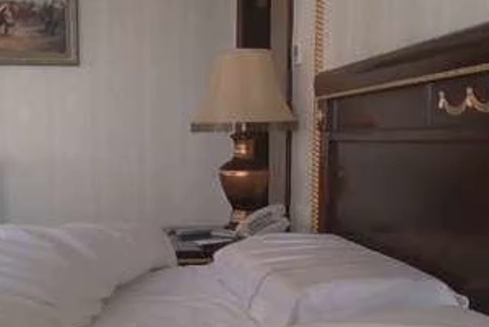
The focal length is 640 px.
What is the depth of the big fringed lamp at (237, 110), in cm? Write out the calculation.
True size ≈ 56.3 cm
Edges: (217, 55), (267, 188)
Size in pixels = √((267 - 217)² + (188 - 55)²) = 142 px
Distance from the camera = focal length · true size / size in pixels = 640 · 56.3 / 142 = 253.7 cm
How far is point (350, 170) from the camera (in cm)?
192.8
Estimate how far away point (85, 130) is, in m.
3.71
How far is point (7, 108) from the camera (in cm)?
362.2
